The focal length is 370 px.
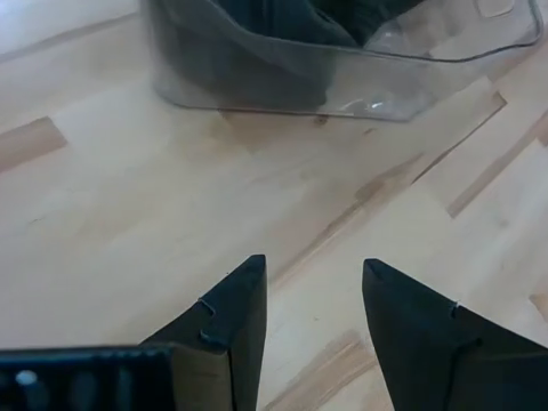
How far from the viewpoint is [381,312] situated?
89 millimetres

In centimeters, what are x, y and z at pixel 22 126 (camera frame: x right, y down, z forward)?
(-15.0, -4.7, 22.4)

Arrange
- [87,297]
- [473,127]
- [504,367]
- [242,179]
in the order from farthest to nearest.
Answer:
[473,127] > [242,179] > [87,297] > [504,367]

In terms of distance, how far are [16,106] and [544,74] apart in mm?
493

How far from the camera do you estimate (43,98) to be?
0.766 feet

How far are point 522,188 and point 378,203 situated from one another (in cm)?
15.8

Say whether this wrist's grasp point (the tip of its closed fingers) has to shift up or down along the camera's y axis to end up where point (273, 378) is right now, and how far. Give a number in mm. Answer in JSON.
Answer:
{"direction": "down", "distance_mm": 83}

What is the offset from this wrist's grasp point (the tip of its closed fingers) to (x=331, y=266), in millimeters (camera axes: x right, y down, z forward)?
(26, 22, 144)

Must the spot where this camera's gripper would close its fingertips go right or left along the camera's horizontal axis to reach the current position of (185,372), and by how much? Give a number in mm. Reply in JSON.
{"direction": "left", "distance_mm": 24}

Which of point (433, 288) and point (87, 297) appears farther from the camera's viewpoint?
point (433, 288)

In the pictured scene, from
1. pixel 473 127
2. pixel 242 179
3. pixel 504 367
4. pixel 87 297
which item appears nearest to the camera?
pixel 504 367

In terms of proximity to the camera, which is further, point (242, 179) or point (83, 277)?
point (242, 179)

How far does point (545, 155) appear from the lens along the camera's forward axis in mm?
355

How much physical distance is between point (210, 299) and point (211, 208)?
0.550ft

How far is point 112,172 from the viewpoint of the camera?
231mm

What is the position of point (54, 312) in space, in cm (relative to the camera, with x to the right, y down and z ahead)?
(-11.7, 5.7, 19.9)

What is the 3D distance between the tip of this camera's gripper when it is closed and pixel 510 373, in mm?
64

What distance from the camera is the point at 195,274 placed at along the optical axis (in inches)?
8.89

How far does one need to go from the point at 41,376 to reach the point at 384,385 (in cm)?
24.3

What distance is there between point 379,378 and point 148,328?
14.9 cm

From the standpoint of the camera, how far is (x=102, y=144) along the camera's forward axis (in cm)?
23.5

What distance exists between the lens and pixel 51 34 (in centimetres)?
24.8

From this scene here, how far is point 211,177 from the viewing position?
0.815 feet

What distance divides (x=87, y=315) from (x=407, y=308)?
0.186 metres

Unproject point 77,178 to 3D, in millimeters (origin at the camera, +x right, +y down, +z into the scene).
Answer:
(-118, -16, 224)

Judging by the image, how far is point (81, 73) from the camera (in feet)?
0.806

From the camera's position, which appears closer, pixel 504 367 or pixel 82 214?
pixel 504 367
